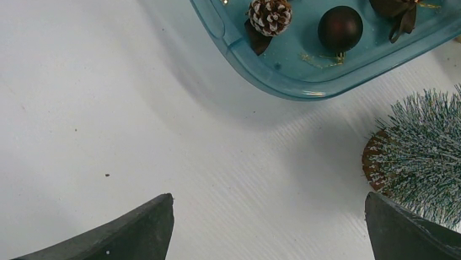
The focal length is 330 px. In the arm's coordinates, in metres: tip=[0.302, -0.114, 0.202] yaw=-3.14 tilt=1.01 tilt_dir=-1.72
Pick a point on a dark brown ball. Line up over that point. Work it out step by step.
Dark brown ball: at (341, 24)
Where the gripper would land: (227, 199)
Gap right in the image ≈ 0.111 m
Gap up in the image ≈ 0.178 m
Image right, in the arm's axes = (cos(yaw), sin(yaw)) = (cos(-3.14), sin(-3.14)) = (-1.000, -0.002)
Image up, in the arm's axes = (-sin(yaw), cos(yaw)) = (0.002, -1.000)
Move = gap right × image right + gap up × image up = 0.111 × (-1.000, -0.002) + 0.178 × (0.002, -1.000) = (-0.111, -0.178) m
Goal = tip + move = (0.302, -0.114) + (-0.111, -0.178) = (0.191, -0.292) m
Distance to move = √((-0.111)² + (-0.178)²) = 0.210 m
Lined up already (within 0.02 m)? 0.210 ≥ 0.02, so no
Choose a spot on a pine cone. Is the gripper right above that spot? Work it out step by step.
Pine cone: at (270, 11)
Where the gripper would land: (227, 199)
Gap right in the image ≈ 0.037 m
Gap up in the image ≈ 0.186 m
Image right, in the arm's axes = (cos(yaw), sin(yaw)) = (cos(-3.14), sin(-3.14)) = (-1.000, -0.002)
Image up, in the arm's axes = (-sin(yaw), cos(yaw)) = (0.002, -1.000)
Move = gap right × image right + gap up × image up = 0.037 × (-1.000, -0.002) + 0.186 × (0.002, -1.000) = (-0.037, -0.186) m
Goal = tip + move = (0.302, -0.114) + (-0.037, -0.186) = (0.265, -0.300) m
Distance to move = √((-0.037)² + (-0.186)²) = 0.190 m
Lined up (within 0.02 m)? 0.190 ≥ 0.02, so no
